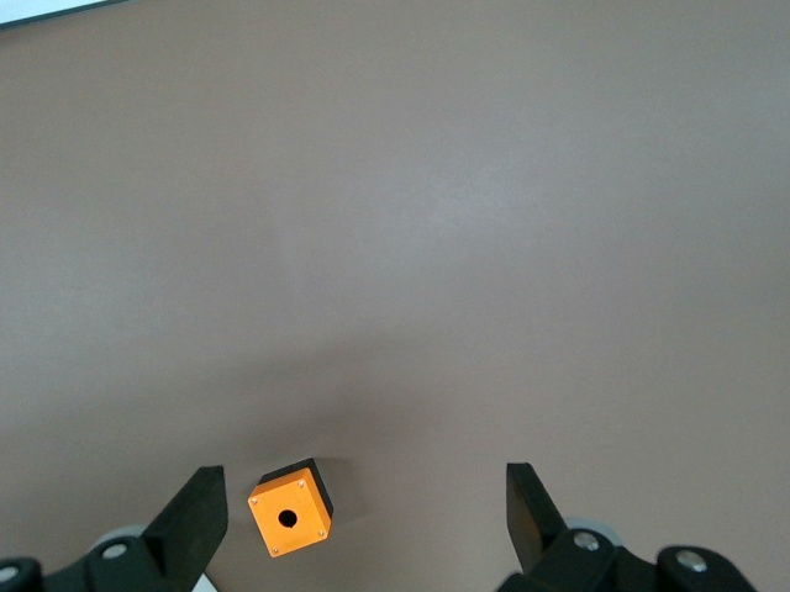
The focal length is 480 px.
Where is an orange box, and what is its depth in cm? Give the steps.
Position in the image: (289, 502)
Endpoints: (277, 471), (305, 546)
Size in the image = √((305 − 277)² + (546 − 471)²) = 80 px
Physical size ≈ 9.4 cm
Distance = focal length × physical size / size in the image = 480 × 9.4 / 80 = 56.4 cm
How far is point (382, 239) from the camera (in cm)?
58.8
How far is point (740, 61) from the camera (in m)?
0.57
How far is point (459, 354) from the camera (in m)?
0.60
